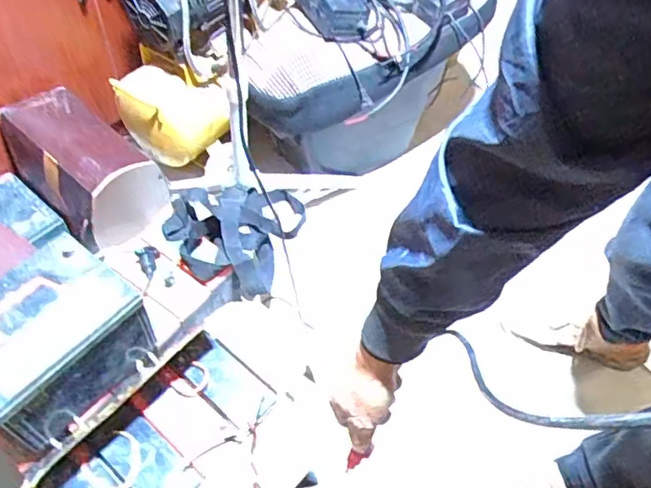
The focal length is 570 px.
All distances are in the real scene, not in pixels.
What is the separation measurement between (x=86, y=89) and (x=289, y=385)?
740mm

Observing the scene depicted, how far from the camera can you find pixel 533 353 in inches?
44.68

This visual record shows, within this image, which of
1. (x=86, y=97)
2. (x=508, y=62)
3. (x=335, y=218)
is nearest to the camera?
(x=508, y=62)

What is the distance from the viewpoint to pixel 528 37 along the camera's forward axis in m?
0.297

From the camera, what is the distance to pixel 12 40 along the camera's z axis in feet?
3.367

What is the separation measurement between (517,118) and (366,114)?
0.858 metres

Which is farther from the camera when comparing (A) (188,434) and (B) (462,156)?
(A) (188,434)

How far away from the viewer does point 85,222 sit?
3.428 ft

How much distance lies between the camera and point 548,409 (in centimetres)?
114.5

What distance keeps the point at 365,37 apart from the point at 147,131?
1.555 ft

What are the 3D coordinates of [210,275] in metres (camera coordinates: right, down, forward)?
(-0.198, 0.054, 0.981)

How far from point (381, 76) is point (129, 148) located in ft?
1.632

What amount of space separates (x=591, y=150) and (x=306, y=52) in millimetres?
861

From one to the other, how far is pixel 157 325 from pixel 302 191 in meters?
0.460

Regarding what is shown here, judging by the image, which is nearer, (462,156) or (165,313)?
(462,156)

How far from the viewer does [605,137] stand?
0.959ft

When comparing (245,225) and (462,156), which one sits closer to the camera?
(462,156)

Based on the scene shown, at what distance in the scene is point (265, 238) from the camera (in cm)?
107.5

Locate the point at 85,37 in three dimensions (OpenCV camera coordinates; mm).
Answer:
(-470, -406, 1112)

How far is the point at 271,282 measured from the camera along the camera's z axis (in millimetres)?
1077

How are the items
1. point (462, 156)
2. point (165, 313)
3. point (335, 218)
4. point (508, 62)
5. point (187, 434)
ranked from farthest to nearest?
point (335, 218) > point (165, 313) > point (187, 434) > point (462, 156) > point (508, 62)

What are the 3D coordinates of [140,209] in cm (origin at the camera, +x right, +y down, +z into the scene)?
(-36.0, -6.7, 110.7)

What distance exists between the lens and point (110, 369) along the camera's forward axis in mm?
843
